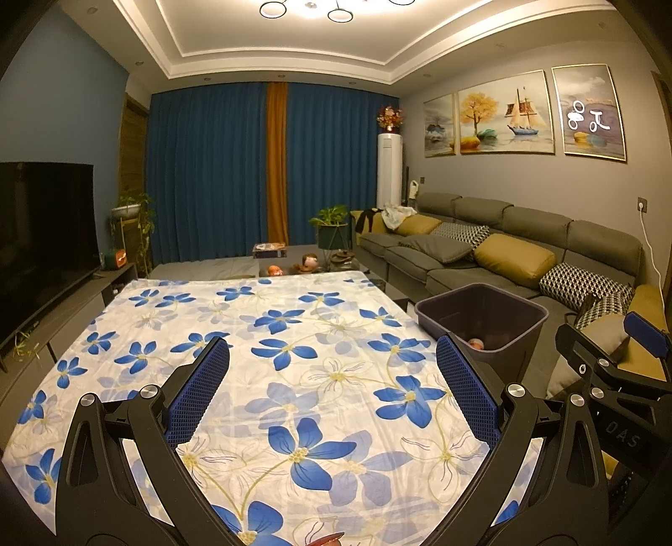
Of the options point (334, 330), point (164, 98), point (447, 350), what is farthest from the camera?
point (164, 98)

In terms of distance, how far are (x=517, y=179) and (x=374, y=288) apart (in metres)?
2.077

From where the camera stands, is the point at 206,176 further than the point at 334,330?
Yes

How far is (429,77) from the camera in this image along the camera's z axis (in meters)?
2.399

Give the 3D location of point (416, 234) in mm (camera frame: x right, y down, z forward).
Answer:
(831, -326, 2457)

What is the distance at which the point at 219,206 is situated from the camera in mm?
3092

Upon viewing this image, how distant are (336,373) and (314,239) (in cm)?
331.1

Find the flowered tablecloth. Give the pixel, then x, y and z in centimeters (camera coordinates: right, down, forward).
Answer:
(273, 336), at (-11.3, 13.1, 46.7)

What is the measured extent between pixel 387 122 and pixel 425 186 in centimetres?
107.6

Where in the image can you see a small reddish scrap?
[326,539]

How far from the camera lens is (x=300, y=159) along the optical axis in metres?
3.247

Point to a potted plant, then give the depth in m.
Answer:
[332, 227], 1.518 m

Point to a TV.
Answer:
(42, 227)

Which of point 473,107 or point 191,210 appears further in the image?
point 191,210

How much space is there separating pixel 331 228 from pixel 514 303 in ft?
3.859

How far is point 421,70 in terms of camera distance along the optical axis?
7.451ft

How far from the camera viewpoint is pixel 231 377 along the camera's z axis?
345 millimetres

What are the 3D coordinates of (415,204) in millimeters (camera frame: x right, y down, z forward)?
(1120, -855, 3293)

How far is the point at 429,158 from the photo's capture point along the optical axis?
2.961 m

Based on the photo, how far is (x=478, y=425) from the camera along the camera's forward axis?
0.212 feet

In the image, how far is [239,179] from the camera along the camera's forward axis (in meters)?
3.076
